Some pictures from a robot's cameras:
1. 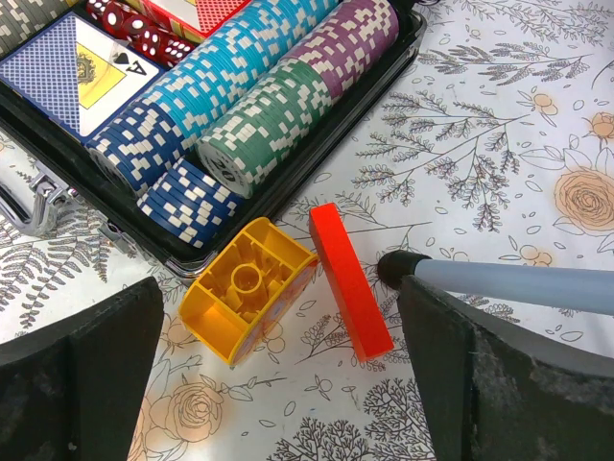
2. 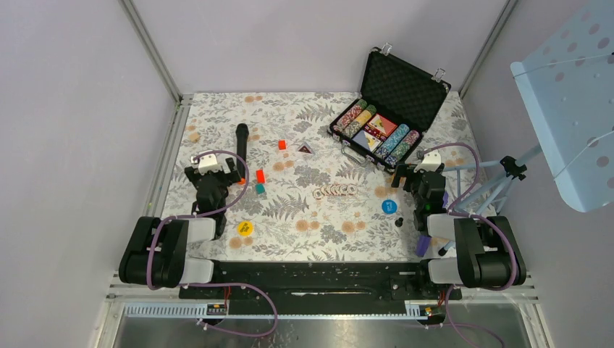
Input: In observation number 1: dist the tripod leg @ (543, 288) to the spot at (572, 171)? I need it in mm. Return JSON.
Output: {"estimate_mm": 146}
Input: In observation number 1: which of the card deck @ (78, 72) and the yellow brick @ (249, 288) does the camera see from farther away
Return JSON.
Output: {"estimate": "card deck"}
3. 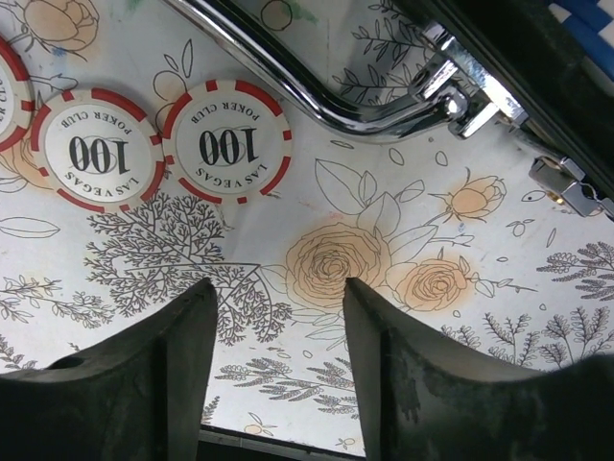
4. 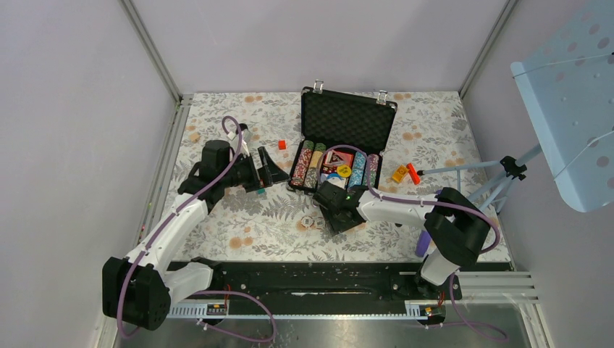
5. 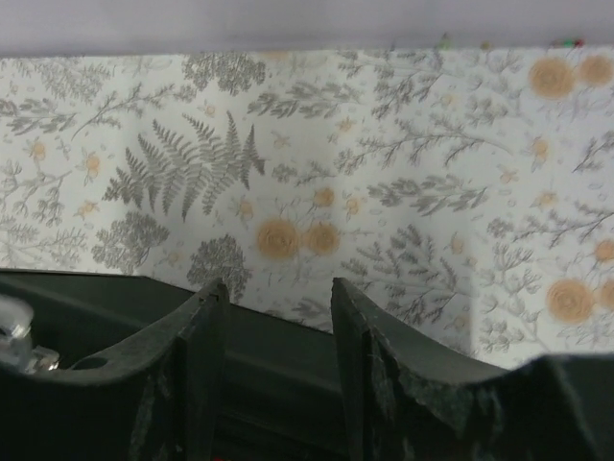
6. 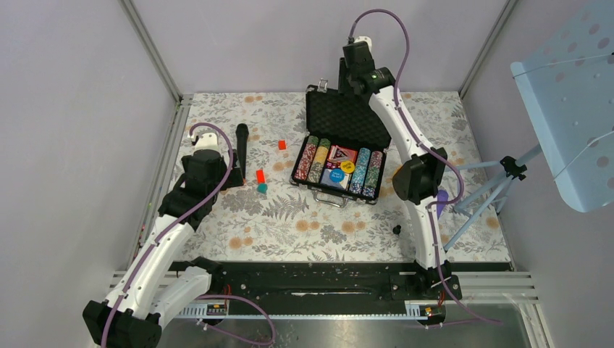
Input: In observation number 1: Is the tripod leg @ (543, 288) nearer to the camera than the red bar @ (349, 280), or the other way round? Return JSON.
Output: {"estimate": "tripod leg"}
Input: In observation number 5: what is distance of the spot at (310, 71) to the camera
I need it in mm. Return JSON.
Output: {"estimate_mm": 396}
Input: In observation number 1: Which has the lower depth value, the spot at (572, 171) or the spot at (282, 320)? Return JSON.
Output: {"estimate": "spot at (282, 320)"}
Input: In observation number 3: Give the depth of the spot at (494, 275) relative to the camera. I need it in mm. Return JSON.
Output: {"estimate_mm": 170}
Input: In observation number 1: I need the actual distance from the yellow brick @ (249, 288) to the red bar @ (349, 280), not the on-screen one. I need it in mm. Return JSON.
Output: {"estimate_mm": 46}
